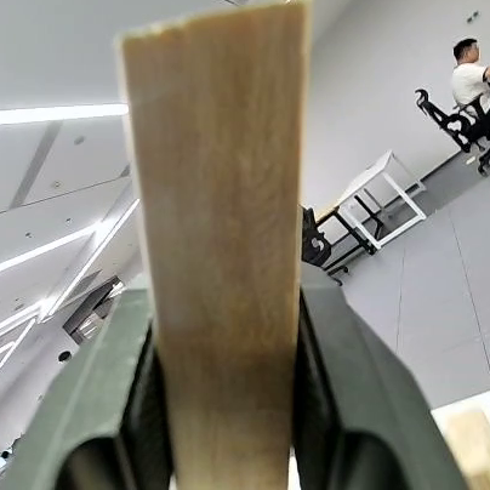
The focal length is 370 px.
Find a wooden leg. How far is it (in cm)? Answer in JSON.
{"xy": [217, 83], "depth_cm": 4.9}
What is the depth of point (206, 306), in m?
0.061
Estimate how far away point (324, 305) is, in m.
0.073
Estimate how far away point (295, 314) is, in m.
0.062
